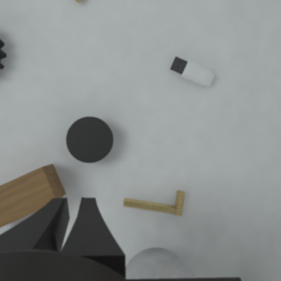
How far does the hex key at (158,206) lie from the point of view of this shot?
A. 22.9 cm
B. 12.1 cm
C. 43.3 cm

A.

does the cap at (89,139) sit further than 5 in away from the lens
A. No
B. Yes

B.

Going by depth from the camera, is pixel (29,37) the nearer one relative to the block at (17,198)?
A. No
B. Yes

A.

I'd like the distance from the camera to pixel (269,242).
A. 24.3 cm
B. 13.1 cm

A.

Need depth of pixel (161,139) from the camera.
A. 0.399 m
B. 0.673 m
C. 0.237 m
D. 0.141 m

C.

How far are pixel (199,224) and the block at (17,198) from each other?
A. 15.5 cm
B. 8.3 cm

A.

